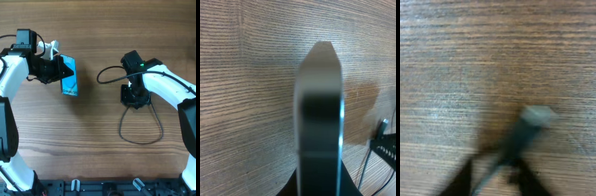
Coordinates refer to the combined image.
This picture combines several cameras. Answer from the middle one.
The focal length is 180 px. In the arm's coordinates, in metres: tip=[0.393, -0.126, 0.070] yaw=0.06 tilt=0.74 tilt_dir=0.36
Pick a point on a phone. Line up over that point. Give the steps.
Phone: at (321, 114)
Going straight down, the gripper lands at: (258, 117)
Offset right in the picture ≈ -0.023 m, ignoring height (the point only appears right of the landing spot because of the viewpoint)
Offset up in the picture ≈ 0.039 m
Picture right, in the arm's axes = (cos(yaw), sin(yaw)) = (cos(0.06), sin(0.06)) = (0.998, 0.060)
Picture up, in the arm's axes = (-sin(yaw), cos(yaw)) = (-0.060, 0.998)
Move = offset right × picture right + offset up × picture up = -0.023 × (0.998, 0.060) + 0.039 × (-0.060, 0.998) = (-0.025, 0.038) m
New position = tip + move = (0.393, -0.126) + (-0.025, 0.038) = (0.368, -0.088) m
Distance to move = √((-0.025)² + 0.038²) = 0.045 m
Lined up before the move (within 0.02 m)? 0.045 ≥ 0.02, so no
